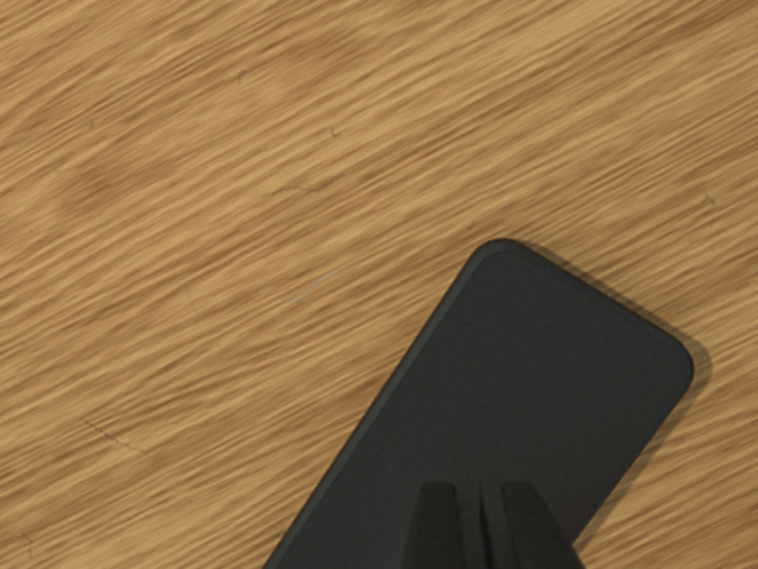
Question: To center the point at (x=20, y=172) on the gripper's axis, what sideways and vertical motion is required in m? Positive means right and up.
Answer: -0.107, 0.023

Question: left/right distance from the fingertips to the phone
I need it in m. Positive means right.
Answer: 0.016

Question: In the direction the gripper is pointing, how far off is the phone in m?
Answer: 0.120

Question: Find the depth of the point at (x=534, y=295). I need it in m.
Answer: 0.236

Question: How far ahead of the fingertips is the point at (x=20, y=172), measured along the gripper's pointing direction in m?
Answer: 0.127

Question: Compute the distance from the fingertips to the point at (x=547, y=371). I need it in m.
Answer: 0.127

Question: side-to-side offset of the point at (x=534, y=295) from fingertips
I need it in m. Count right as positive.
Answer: 0.026

